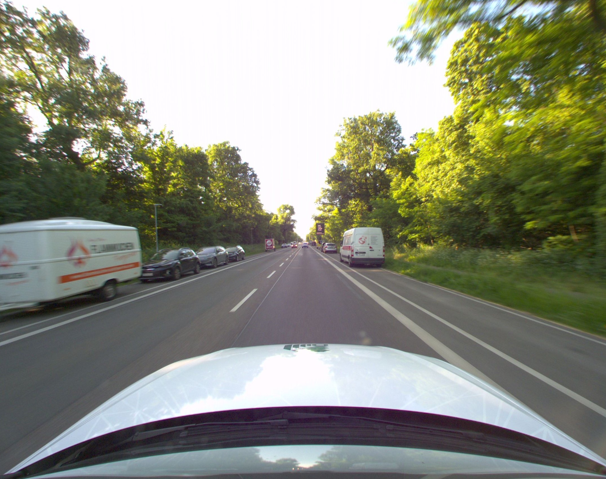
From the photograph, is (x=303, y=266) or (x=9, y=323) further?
(x=303, y=266)

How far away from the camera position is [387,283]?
32.8ft

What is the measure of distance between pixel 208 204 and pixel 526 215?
36.4 metres

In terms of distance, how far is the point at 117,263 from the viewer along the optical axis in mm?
8645

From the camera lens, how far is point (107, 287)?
27.1 feet

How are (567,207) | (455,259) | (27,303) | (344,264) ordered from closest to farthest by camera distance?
(27,303) < (567,207) < (455,259) < (344,264)

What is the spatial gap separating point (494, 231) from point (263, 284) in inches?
471

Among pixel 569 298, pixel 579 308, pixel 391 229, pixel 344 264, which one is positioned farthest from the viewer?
pixel 391 229

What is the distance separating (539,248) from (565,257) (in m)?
1.42

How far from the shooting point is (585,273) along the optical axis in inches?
392

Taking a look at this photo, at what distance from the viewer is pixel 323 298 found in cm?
741

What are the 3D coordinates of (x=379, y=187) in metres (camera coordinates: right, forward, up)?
(13.23, 47.44, 8.82)

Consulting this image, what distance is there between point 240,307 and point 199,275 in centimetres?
899

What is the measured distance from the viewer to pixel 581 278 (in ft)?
31.4

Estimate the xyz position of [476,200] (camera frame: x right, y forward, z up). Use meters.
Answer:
(9.69, 15.28, 2.13)

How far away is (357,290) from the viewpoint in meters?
8.64

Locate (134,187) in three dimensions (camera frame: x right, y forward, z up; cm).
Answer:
(-1759, 2821, 529)

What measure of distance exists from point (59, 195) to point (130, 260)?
34.5ft

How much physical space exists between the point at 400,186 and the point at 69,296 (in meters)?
34.2

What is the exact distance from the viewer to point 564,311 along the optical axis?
18.1 ft

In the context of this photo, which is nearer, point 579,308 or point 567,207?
point 579,308

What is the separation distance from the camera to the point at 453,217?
56.5ft

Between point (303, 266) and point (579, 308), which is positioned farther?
point (303, 266)
